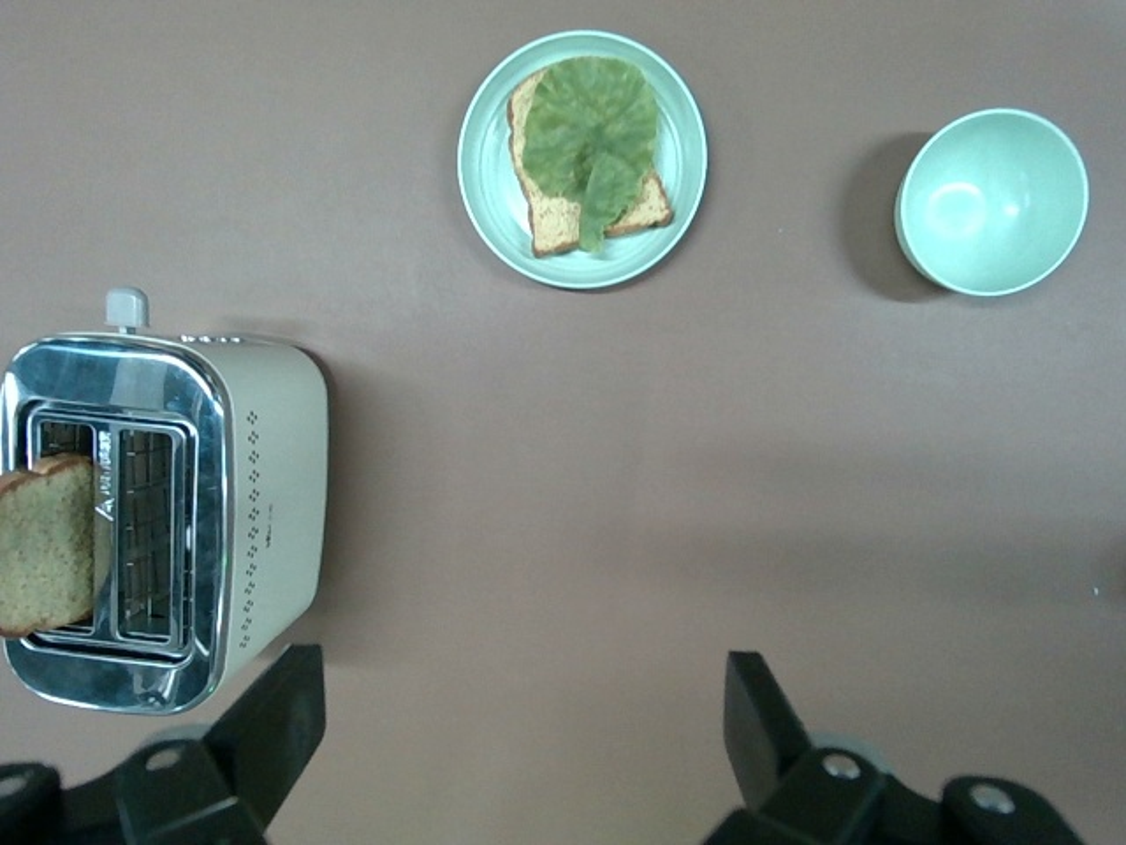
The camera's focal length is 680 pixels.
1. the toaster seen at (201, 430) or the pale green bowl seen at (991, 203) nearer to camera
The toaster.
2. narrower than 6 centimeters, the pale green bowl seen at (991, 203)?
Nope.
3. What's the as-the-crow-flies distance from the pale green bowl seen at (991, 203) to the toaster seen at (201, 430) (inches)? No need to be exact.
24 inches.
